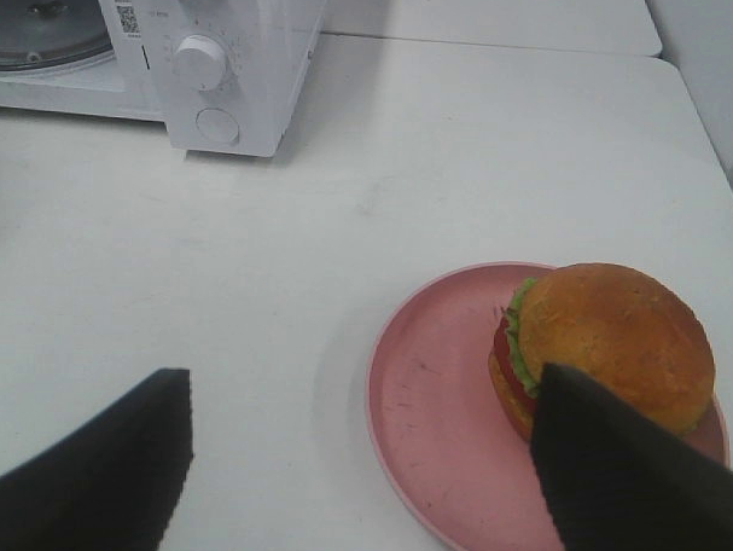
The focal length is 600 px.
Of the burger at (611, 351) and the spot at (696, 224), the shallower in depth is the burger at (611, 351).
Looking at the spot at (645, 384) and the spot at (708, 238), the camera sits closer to the spot at (645, 384).
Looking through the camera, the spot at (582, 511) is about 10.2 cm away.
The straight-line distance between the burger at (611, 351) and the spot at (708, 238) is 25.6 cm.
